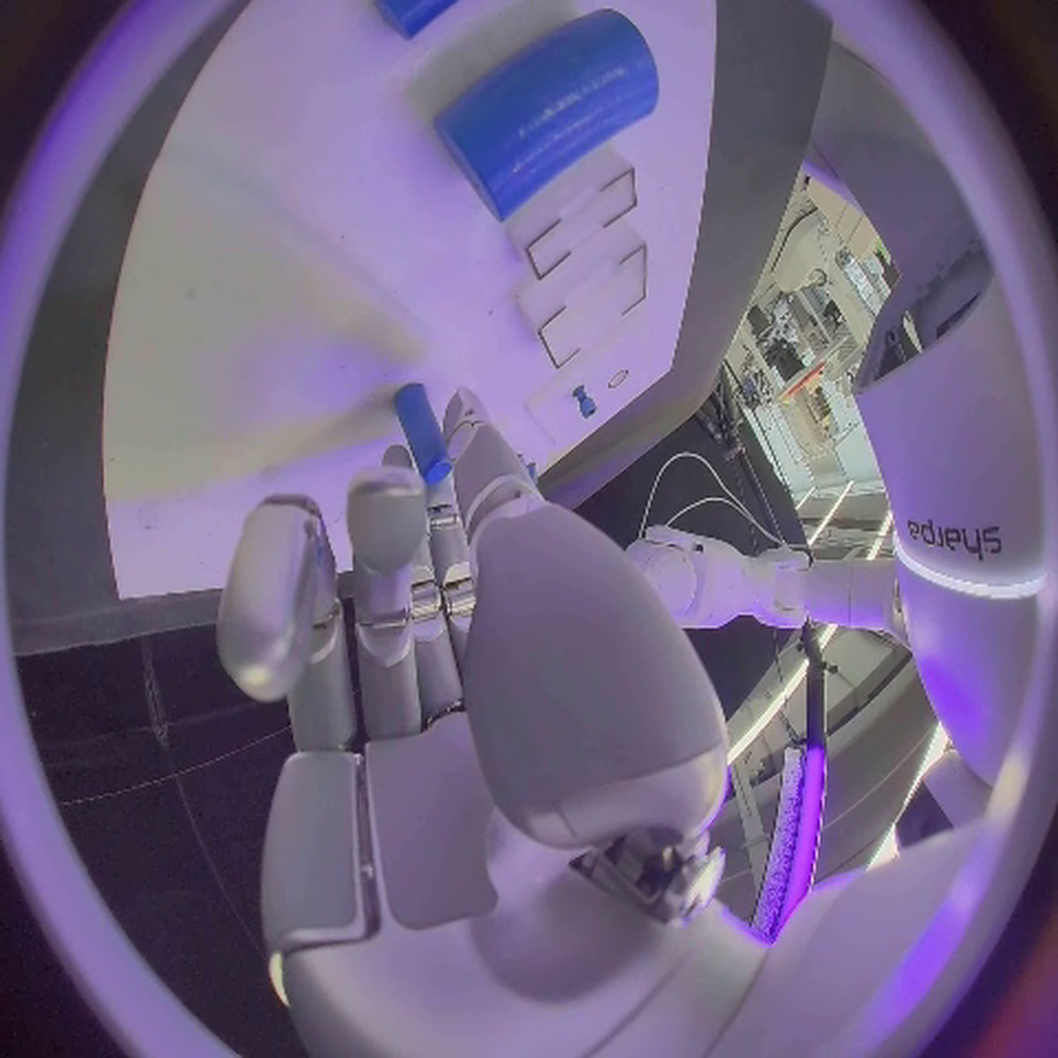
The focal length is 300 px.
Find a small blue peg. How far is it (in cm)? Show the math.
Position in the image: (419, 430)
Edge pixels: (405, 387), (441, 479)
Size in the image = √((441 - 405)² + (479 - 387)²) = 99 px
Real size ≈ 4.2 cm
Distance from the camera = focal length × real size / size in the image = 300 × 4.2 / 99 = 12.7 cm
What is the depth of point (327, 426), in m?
0.13
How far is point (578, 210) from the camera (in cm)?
9.5
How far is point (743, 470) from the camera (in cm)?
64.7
